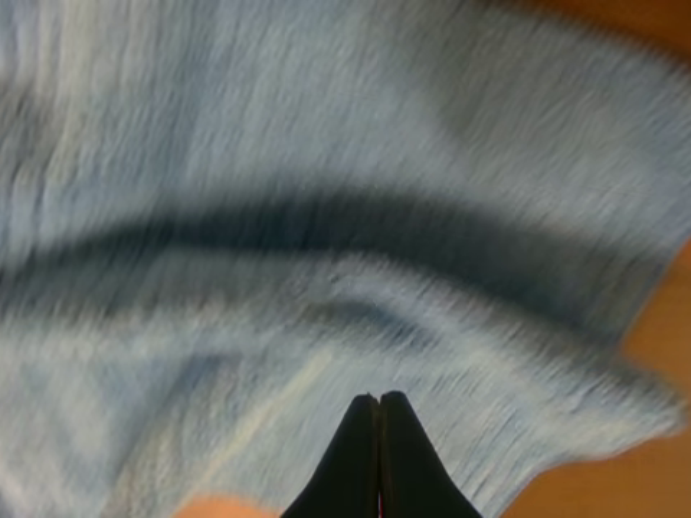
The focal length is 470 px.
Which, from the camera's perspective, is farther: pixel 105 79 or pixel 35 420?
pixel 35 420

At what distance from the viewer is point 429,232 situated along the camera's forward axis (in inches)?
6.35

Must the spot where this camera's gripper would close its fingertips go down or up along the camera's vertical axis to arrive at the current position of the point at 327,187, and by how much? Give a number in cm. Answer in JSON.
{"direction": "up", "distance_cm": 5.8}

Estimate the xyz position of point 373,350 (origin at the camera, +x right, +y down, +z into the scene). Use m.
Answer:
(0.011, 0.034, 0.175)

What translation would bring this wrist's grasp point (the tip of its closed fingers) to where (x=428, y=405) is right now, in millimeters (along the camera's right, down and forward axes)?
(28, 24, 91)

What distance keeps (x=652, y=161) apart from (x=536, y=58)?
53 millimetres

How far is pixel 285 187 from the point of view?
0.520 feet

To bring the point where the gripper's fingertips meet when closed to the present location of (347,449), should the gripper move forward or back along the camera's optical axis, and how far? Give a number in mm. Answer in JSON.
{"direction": "back", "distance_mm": 26}

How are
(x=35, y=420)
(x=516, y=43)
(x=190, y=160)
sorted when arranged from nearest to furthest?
(x=516, y=43) → (x=190, y=160) → (x=35, y=420)

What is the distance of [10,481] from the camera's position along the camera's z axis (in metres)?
0.21

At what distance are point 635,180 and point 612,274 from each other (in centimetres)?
3.4

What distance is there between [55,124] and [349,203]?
0.10 meters

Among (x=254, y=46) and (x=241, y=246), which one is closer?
(x=254, y=46)

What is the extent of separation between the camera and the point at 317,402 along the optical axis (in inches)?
7.39

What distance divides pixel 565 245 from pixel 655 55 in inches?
2.54

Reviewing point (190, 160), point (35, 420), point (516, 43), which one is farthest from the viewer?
point (35, 420)

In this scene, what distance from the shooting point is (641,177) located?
149mm

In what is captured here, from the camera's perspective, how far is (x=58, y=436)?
0.667ft

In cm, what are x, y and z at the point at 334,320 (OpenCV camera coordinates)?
(-0.4, 2.2, 17.0)

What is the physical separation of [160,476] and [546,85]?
213mm

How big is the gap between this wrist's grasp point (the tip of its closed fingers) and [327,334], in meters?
0.08

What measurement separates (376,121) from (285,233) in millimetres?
50

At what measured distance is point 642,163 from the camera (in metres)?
0.15

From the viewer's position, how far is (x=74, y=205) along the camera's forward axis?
6.43 inches

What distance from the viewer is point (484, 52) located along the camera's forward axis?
0.450 ft

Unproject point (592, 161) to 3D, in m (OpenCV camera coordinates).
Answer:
(0.081, -0.032, 0.148)

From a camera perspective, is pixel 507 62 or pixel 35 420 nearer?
pixel 507 62
